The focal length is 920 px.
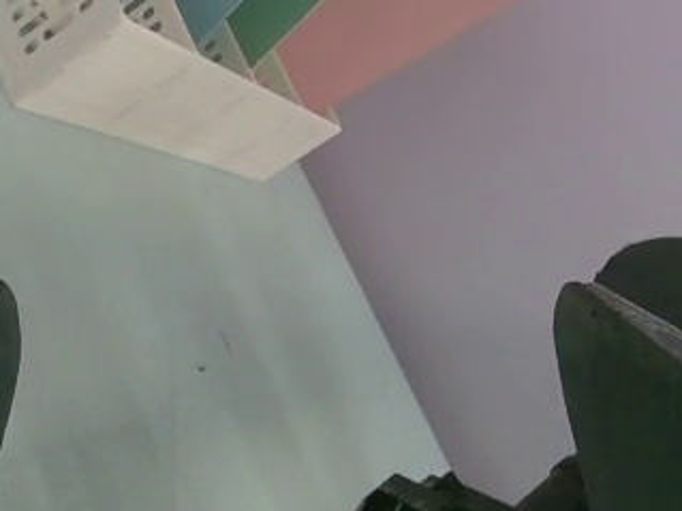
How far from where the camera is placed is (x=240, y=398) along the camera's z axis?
59.6 centimetres

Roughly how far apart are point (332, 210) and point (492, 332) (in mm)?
211

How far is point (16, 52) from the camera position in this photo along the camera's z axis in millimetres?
529

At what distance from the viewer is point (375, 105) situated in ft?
3.18

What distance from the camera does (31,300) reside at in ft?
1.50

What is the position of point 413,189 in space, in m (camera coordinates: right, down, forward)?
(0.073, -0.069, 0.950)

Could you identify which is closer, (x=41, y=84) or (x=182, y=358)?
(x=41, y=84)

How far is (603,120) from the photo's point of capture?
0.89 m

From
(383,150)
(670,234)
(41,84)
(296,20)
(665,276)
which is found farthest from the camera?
(383,150)

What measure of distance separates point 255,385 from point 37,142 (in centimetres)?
21.5

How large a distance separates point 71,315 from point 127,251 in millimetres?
88

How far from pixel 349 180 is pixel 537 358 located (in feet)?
0.86

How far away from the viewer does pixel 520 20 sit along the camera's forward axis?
3.008 ft

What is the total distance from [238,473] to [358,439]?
7.81 inches

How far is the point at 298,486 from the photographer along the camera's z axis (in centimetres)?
60.4

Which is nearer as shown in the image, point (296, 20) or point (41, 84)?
point (41, 84)

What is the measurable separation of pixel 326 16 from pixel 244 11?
13.1 centimetres

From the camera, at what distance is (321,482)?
2.105ft

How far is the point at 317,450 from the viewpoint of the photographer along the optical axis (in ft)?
2.16

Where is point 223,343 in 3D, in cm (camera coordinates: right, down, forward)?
(-7.9, 5.8, 61.3)

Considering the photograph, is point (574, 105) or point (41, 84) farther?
point (574, 105)

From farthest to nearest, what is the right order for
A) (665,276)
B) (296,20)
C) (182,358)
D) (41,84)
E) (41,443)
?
(296,20), (182,358), (41,84), (41,443), (665,276)

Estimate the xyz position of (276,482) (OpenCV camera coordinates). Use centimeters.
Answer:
(-4.1, 14.1, 58.6)
